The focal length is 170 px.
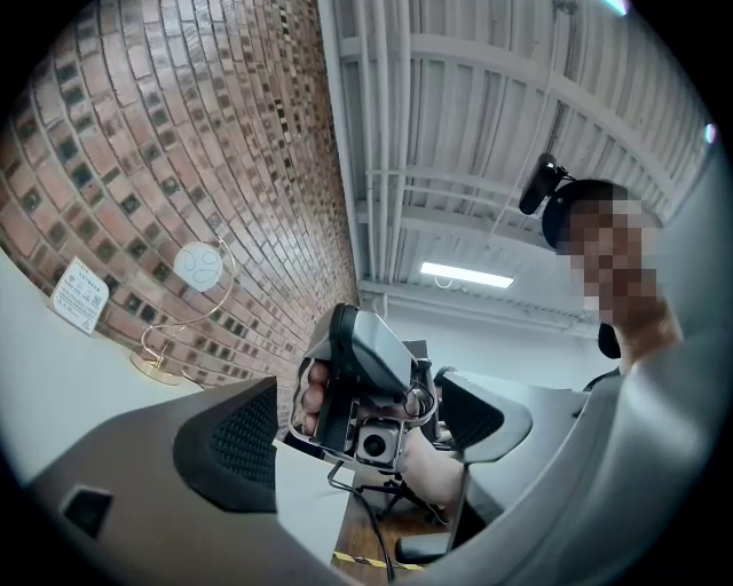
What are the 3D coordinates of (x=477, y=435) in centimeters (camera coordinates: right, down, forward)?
(6.2, 8.0, 6.7)

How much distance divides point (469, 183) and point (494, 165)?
373 millimetres

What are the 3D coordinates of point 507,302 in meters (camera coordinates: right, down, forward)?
(2.797, 0.250, 2.755)

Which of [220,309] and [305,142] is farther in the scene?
[305,142]

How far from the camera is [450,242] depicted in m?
2.25

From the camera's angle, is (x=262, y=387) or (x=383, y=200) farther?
(x=383, y=200)

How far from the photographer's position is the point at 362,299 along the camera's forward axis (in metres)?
3.26

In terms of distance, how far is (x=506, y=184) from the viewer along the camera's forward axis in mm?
1340

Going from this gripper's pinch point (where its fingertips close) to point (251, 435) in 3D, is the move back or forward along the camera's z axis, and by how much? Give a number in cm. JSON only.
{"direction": "back", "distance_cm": 4.3}

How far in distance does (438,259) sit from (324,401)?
280.7 centimetres

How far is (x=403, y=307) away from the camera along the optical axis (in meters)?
3.23

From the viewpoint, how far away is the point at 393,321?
3.11 meters

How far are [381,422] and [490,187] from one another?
2101 millimetres

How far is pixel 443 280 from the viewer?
289.0 cm

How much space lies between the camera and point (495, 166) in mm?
1273

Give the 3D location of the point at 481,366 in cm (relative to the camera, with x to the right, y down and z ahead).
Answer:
(211.5, 137.8, 257.6)

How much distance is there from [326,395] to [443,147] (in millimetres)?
2096

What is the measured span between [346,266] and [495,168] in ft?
6.45

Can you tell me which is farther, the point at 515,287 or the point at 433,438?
the point at 515,287

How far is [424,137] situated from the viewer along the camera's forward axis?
1.31m

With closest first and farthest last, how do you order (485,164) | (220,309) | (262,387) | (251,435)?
1. (251,435)
2. (262,387)
3. (220,309)
4. (485,164)

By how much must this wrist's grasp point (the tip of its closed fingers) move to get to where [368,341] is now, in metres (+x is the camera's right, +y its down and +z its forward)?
(-0.005, -0.024, -0.016)

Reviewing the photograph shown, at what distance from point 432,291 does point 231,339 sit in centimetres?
294.6

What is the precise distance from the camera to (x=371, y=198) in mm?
1589

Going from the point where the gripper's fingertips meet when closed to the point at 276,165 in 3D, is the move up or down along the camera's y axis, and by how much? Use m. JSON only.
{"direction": "up", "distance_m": 0.631}

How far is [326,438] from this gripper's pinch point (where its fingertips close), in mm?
70

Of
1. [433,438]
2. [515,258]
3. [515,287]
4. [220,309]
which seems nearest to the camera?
[220,309]
